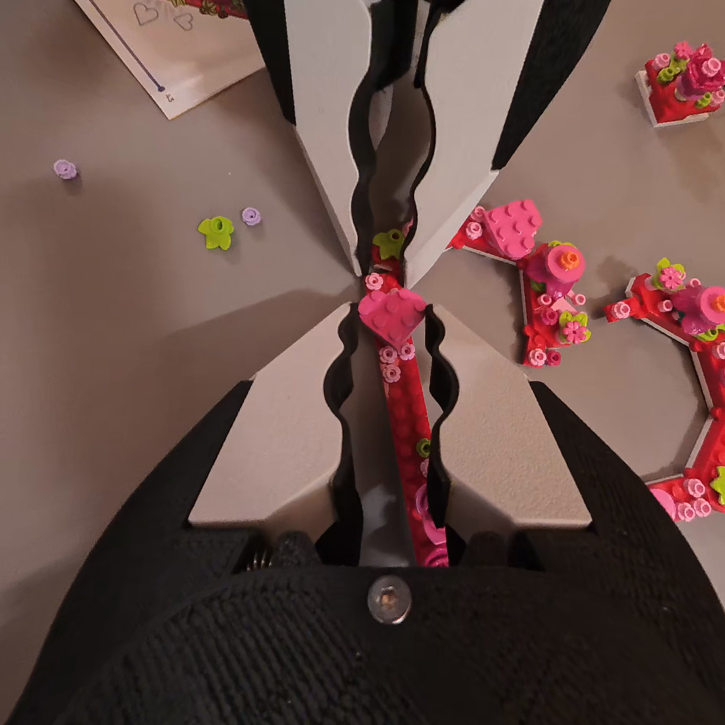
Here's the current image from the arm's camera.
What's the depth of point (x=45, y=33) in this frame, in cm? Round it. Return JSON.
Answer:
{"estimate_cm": 18}
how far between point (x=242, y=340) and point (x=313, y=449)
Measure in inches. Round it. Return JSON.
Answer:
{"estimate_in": 4}
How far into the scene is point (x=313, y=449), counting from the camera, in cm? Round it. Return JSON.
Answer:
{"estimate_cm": 8}
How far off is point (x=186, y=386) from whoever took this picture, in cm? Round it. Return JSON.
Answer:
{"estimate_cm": 16}
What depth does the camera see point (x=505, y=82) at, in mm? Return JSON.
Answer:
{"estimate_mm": 89}
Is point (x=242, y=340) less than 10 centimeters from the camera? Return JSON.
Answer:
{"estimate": false}
